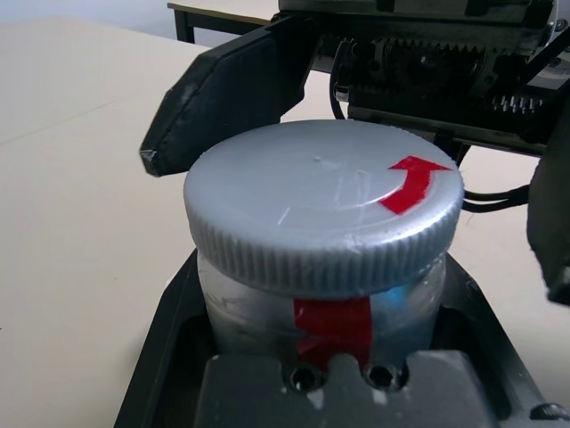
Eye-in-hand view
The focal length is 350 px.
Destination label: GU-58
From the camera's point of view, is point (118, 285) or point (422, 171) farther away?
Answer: point (118, 285)
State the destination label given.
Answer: The destination label is GU-58.
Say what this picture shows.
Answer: It shows a close view of a silver-lidded container with red markings, held in a black fixture among dark gripper parts above a pale table.
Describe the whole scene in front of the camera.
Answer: A round container with a ridged silver-grey lid sits in a black holder on a pale tabletop, with a red arrow marked on the lid and another red marking on its side. Black gripper fingers and a dark mechanism with toothed parts and cables surround it. Part of another table is visible in the background.
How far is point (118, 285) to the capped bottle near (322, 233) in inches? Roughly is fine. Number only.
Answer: 10
